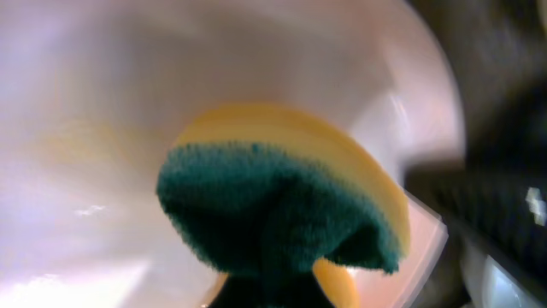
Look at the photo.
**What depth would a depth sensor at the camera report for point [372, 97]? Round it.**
Around 4 inches

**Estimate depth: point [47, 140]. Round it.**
Around 3 inches

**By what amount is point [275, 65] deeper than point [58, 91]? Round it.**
Around 1 inch

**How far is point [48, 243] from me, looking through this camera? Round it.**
Around 3 inches

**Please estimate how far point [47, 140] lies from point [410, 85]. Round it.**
Around 5 inches

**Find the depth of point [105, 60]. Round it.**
Around 3 inches

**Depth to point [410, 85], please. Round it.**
Around 5 inches

